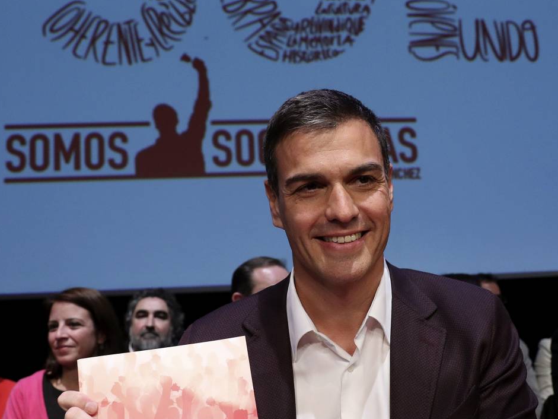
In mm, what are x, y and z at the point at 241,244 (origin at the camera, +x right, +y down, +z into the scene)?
(-210, 197, 4432)

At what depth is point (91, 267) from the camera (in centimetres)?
437

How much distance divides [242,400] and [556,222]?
3704mm

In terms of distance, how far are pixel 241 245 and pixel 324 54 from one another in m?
1.21

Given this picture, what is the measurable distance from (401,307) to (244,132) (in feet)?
9.75

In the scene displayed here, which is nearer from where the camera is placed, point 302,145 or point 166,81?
point 302,145

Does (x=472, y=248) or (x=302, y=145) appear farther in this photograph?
(x=472, y=248)

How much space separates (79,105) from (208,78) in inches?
28.8

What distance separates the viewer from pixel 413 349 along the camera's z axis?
5.19ft

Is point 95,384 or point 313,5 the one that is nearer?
point 95,384

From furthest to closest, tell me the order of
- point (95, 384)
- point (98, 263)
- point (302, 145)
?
point (98, 263), point (302, 145), point (95, 384)

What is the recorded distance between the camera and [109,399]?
1.15 m

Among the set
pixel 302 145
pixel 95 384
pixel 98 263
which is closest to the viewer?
pixel 95 384

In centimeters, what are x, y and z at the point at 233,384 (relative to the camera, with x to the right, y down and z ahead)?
(-7, 26, 118)

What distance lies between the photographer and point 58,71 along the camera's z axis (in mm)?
4492

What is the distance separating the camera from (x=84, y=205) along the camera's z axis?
4378 mm

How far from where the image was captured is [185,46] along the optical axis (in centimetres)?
454

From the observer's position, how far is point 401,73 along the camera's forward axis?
4.55 m

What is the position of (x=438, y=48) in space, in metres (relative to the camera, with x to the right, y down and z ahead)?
(0.95, -0.95, 4.58)

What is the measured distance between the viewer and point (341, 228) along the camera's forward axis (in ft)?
5.14

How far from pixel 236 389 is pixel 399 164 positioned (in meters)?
3.40

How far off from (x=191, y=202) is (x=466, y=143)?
5.33 feet

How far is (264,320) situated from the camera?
66.4 inches
